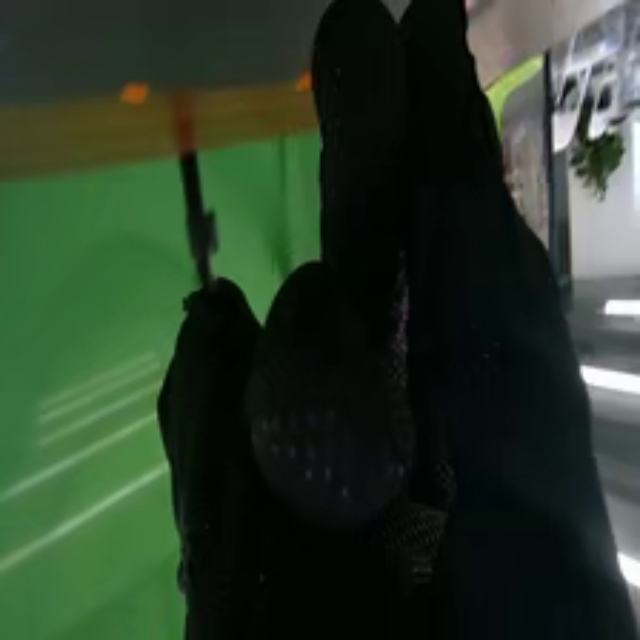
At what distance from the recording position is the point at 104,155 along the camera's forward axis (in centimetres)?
33.0

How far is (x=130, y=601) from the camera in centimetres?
107.5

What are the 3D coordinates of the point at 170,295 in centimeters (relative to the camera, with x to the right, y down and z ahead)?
(-53.3, -4.3, 111.9)

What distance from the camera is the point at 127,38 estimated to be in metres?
0.188

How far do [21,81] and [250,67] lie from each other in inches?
5.68

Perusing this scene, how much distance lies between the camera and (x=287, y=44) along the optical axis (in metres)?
0.249

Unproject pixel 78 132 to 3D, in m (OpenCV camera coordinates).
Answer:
(-0.209, -0.089, 0.273)

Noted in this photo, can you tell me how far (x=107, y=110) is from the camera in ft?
0.835

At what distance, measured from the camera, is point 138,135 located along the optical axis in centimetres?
31.3

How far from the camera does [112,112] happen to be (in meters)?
0.260

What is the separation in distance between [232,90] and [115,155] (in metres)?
0.151

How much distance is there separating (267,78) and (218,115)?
7.0 cm

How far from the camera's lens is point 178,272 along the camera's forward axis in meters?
1.133

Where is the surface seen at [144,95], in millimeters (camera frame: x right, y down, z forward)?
(-141, -99, 253)

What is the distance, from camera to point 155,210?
3.556 ft
